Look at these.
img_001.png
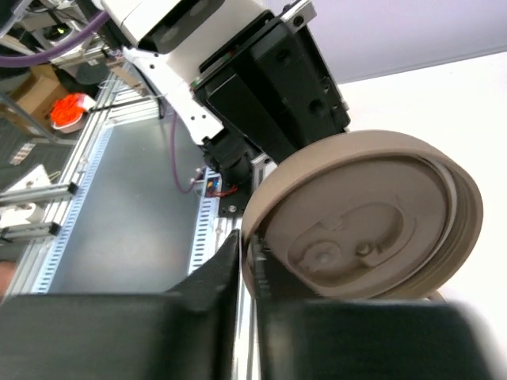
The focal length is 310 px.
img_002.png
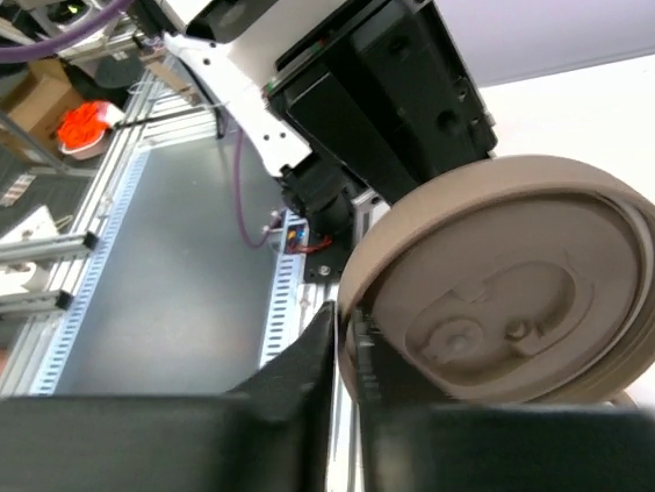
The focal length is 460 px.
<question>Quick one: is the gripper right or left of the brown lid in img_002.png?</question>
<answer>left</answer>
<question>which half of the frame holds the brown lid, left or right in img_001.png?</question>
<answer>right</answer>
